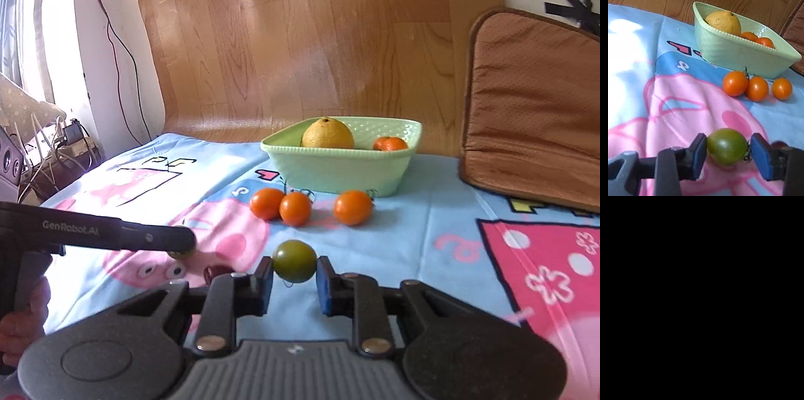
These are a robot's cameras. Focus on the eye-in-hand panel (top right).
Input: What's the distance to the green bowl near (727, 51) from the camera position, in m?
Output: 0.290 m
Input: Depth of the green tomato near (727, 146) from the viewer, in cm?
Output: 14.3 cm
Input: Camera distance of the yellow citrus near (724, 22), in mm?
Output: 331 mm
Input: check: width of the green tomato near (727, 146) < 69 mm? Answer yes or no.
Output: yes
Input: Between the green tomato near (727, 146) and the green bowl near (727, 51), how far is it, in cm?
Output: 17.1 cm
